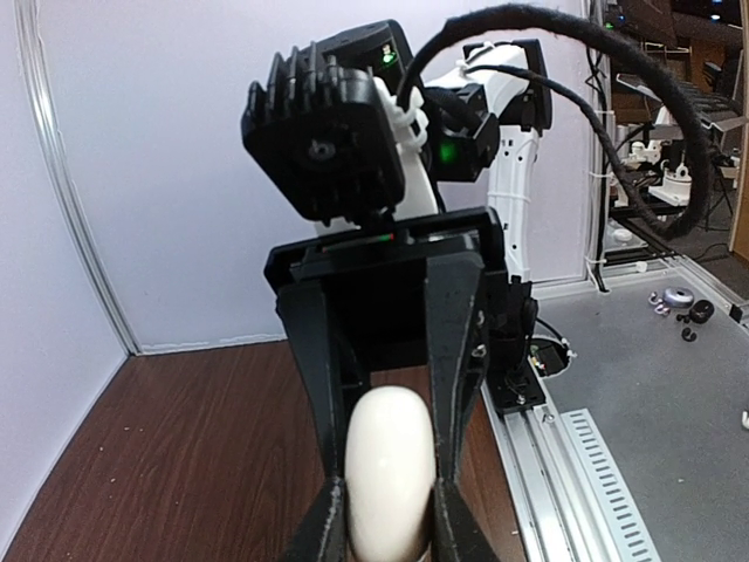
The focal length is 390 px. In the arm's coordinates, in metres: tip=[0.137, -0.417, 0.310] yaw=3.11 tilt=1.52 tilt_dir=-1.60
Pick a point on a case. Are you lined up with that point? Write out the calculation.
Case: pixel (389, 470)
Where the gripper would land if it went straight down: (389, 497)
Gap right in the image ≈ 0.003 m
Gap up in the image ≈ -0.002 m
Image right, in the arm's axes = (cos(yaw), sin(yaw)) = (cos(3.11), sin(3.11)) = (-1.000, 0.032)
Image up, in the arm's axes = (-sin(yaw), cos(yaw)) = (-0.032, -1.000)
Move = gap right × image right + gap up × image up = 0.003 × (-1.000, 0.032) + (-0.002) × (-0.032, -1.000) = (-0.003, 0.002) m
New position = tip + move = (0.137, -0.417) + (-0.003, 0.002) = (0.134, -0.415) m
Distance to move = √((-0.003)² + 0.002²) = 0.004 m
Lined up (within 0.02 m)? 0.004 < 0.02, so yes
